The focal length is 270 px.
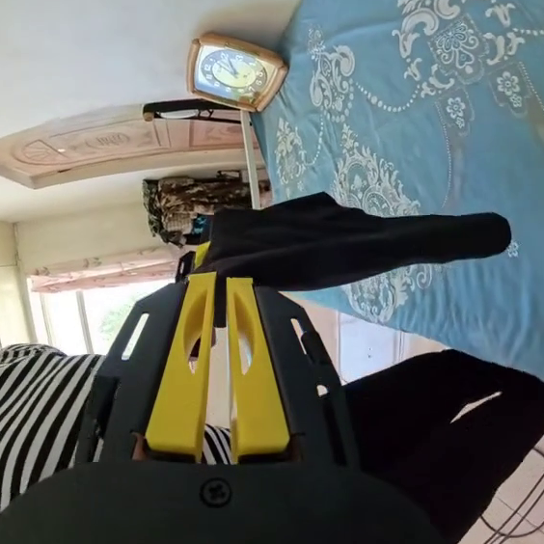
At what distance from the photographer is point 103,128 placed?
4.812 feet

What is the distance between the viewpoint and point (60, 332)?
308.8 cm

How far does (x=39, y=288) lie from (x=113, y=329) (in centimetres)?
122.4

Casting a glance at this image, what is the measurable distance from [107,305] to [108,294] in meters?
0.155

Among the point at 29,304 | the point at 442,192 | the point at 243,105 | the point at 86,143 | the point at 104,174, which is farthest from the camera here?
the point at 29,304

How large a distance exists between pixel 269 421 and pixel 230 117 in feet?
6.042

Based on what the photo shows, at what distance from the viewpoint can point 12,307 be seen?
8.046 ft

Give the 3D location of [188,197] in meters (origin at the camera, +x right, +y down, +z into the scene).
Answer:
(-0.792, -0.734, 2.496)

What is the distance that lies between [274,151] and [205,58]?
1.749 ft

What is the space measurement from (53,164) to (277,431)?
2.727m

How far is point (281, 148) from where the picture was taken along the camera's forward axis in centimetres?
117.5

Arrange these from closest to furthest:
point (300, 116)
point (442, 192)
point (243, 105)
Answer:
point (442, 192) → point (300, 116) → point (243, 105)

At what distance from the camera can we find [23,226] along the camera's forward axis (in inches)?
106.57

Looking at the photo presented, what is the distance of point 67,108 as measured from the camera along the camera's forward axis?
1063 mm

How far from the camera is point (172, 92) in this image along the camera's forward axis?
121.2cm

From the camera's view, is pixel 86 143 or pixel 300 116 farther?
pixel 86 143

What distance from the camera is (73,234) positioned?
2952mm

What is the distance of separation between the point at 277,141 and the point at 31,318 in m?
3.868

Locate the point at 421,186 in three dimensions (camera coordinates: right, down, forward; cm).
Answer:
(32.6, -18.0, 53.0)

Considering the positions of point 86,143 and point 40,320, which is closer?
point 86,143

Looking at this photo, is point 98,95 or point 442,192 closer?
point 442,192

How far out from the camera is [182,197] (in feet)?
8.168

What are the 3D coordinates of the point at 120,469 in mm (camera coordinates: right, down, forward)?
(-30, 41, 41)
